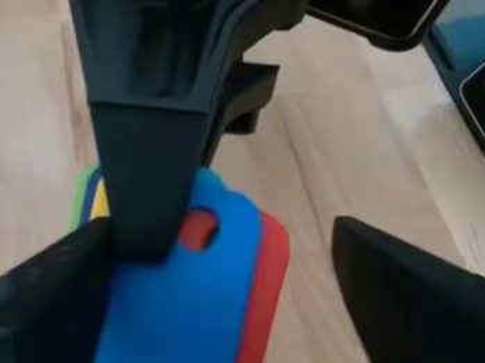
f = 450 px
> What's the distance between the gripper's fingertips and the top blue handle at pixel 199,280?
about 18 mm
